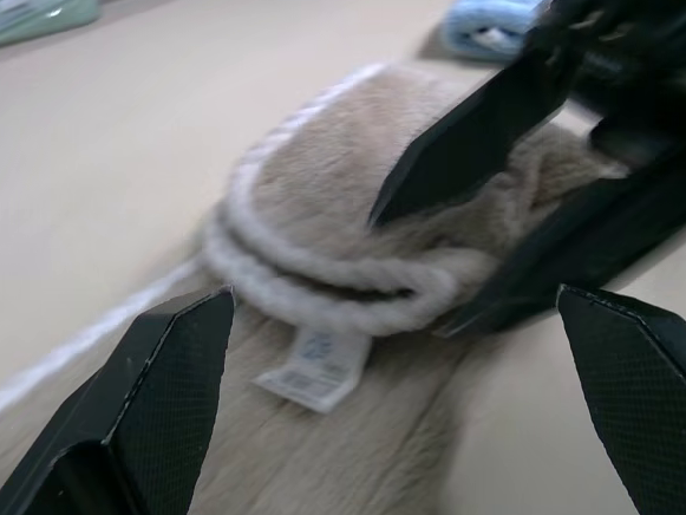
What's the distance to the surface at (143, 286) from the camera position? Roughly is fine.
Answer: approximately 17 cm
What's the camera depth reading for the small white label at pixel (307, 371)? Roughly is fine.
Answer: approximately 13 cm
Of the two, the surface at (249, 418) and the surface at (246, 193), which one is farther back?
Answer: the surface at (246, 193)
